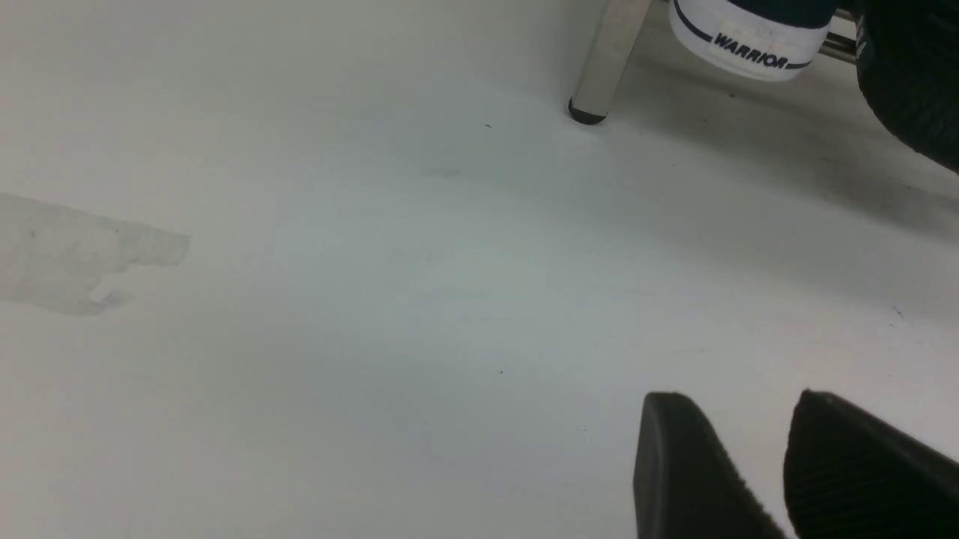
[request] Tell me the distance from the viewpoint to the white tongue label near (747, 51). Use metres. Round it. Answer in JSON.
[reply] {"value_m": 0.28}
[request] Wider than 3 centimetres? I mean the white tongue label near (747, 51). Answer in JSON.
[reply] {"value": false}
